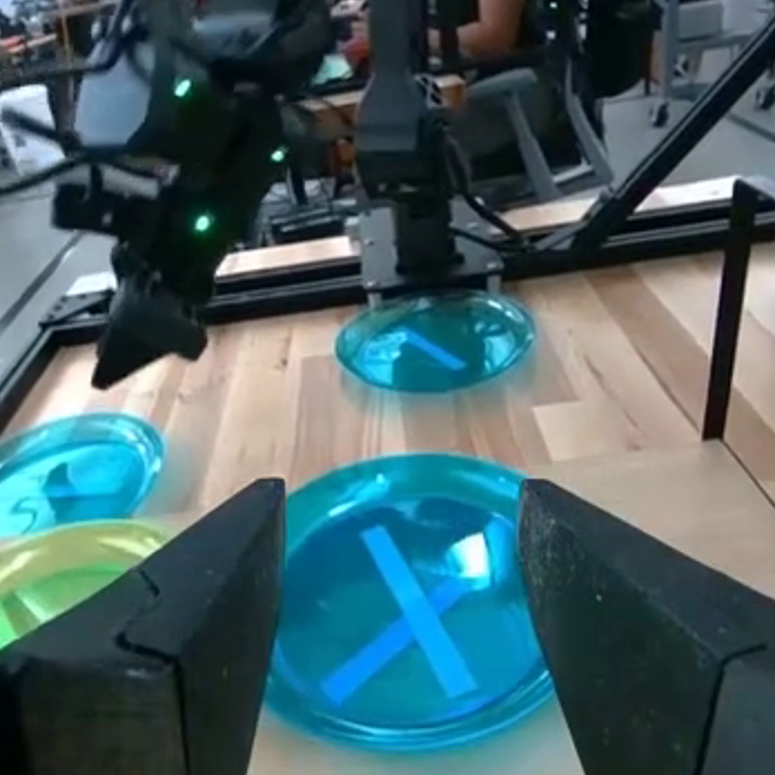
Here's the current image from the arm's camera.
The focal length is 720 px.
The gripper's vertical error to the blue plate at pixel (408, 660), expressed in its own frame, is 14.4cm down.
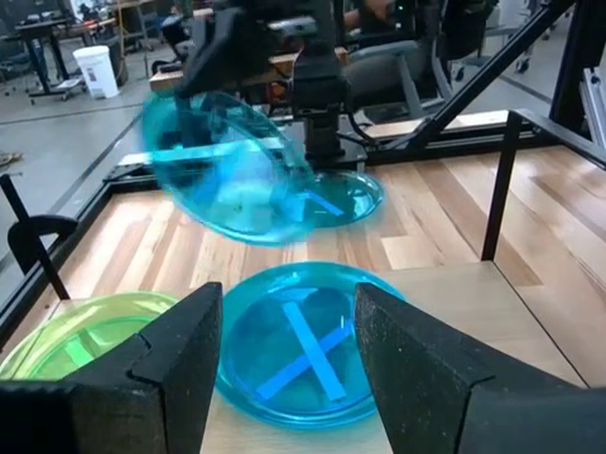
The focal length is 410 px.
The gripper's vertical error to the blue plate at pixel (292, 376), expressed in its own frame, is 13.9cm down.
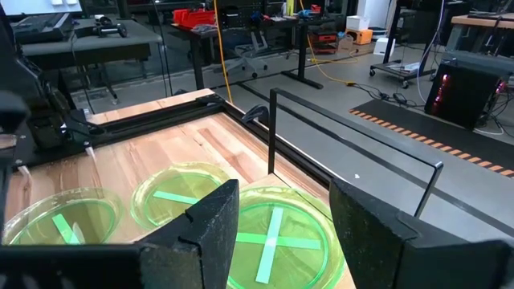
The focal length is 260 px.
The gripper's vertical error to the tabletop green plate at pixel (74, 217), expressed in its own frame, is 18.1cm down.
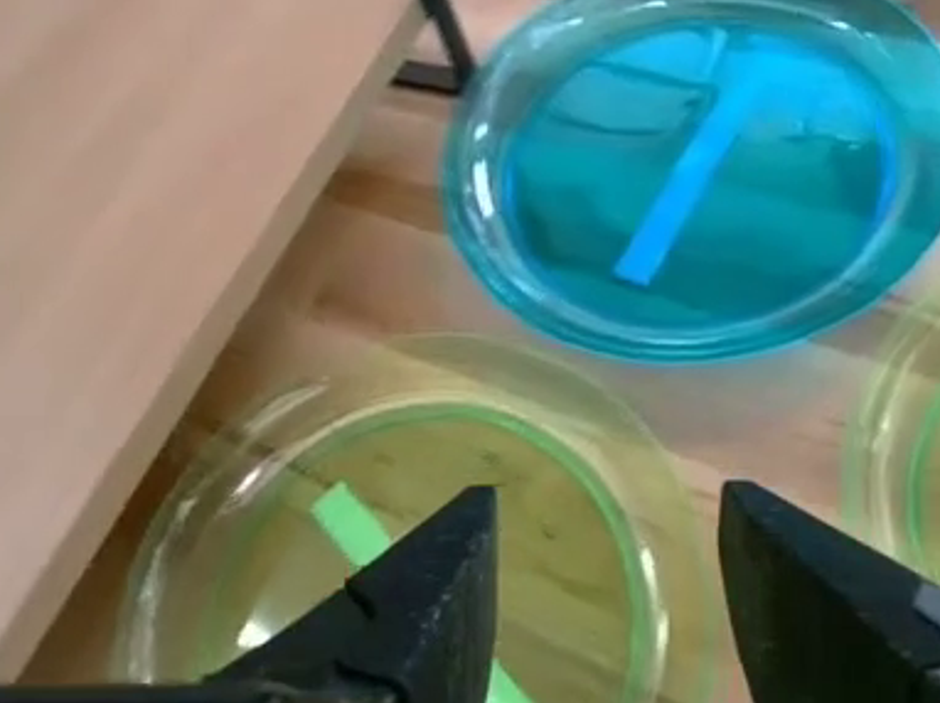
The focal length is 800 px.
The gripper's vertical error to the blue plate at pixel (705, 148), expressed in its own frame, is 3.5cm up.
